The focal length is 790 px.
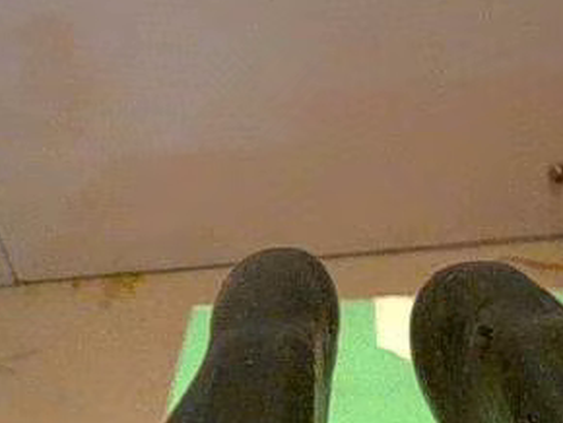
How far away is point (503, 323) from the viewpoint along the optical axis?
0.08 m

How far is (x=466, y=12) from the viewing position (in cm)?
96.4

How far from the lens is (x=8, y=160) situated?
106.9 cm

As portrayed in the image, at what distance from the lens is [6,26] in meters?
0.97

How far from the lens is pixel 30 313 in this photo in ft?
3.72

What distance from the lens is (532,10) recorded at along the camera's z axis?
964 mm

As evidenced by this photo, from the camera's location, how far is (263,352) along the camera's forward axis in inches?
2.74

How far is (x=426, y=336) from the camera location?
0.312 feet
